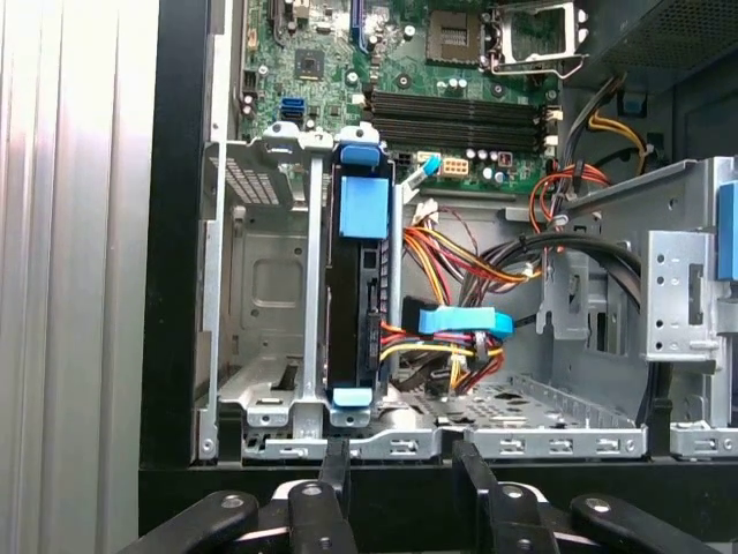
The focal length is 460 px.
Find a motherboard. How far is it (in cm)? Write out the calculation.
Location: (400, 66)
Edges: (242, 96), (557, 96)
Apparent span = 557 - 242 = 315 px
Physical span ≈ 23.9 cm
Distance from the camera = focal length · physical span / apparent span = 460 · 23.9 / 315 = 34.9 cm
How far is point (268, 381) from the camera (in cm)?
23.8
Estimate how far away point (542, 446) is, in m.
0.192
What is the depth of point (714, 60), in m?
0.325
